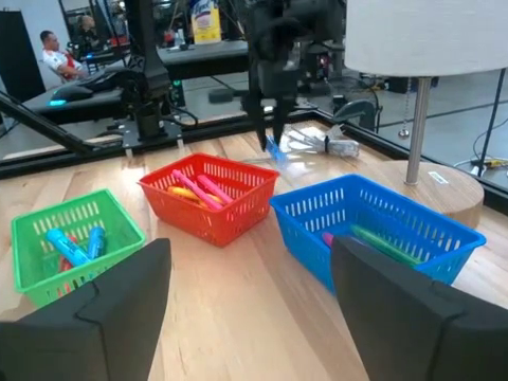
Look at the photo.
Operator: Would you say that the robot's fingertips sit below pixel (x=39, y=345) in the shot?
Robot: No
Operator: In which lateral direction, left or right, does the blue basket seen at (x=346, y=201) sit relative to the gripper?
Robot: Right
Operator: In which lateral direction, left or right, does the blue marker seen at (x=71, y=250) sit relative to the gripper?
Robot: Left
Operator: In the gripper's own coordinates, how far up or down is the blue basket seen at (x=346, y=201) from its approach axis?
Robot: Down 3.5 inches
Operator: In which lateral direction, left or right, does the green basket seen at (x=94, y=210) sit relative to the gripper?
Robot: Left
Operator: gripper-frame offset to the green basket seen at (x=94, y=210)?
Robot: Left 6.6 inches / down 4.5 inches / forward 11.7 inches
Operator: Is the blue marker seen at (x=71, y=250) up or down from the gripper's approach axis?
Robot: Down
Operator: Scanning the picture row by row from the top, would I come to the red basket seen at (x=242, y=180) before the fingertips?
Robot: Yes
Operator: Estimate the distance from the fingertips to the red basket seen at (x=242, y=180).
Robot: 13.8 inches
